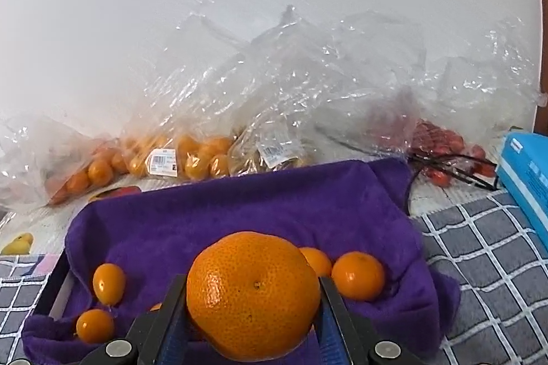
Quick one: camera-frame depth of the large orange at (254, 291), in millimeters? about 97 millimeters
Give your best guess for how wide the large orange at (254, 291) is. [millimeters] about 39 millimeters
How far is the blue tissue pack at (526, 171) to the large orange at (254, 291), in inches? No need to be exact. about 13 inches
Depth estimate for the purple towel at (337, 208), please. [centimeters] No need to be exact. about 35 centimeters
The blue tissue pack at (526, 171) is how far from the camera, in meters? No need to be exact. about 0.26 meters
